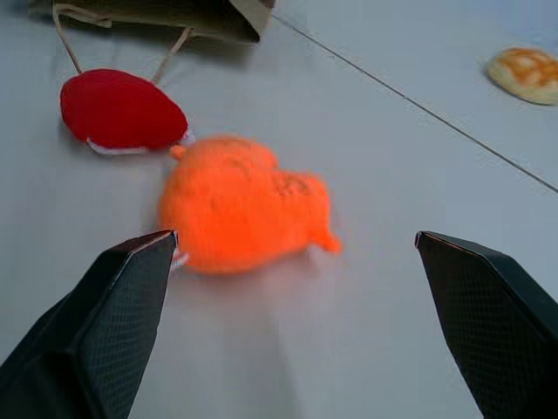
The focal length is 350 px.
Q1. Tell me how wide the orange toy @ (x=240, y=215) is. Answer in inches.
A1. approximately 3.5in

